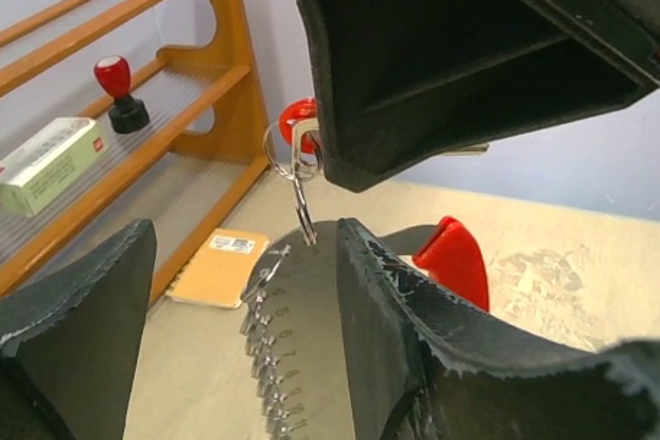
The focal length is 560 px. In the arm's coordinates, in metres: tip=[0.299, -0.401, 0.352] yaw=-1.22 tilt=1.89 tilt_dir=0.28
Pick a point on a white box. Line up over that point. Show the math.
White box: at (38, 166)
Going straight down, the gripper lands: below the image
Offset right in the image ≈ -0.228 m
Offset up in the image ≈ 0.310 m
Image right, in the arm's axes = (cos(yaw), sin(yaw)) = (cos(-1.22), sin(-1.22)) = (0.344, -0.939)
Image up, in the arm's axes = (-sin(yaw), cos(yaw)) = (0.939, 0.344)
Move = offset right × image right + offset up × image up = -0.228 × (0.344, -0.939) + 0.310 × (0.939, 0.344) = (0.213, 0.321) m
New position = tip + move = (0.299, -0.401) + (0.213, 0.321) = (0.512, -0.080) m
Distance to move = √(0.213² + 0.321²) = 0.385 m
Lined up before the move (within 0.02 m)? 0.385 ≥ 0.02, so no
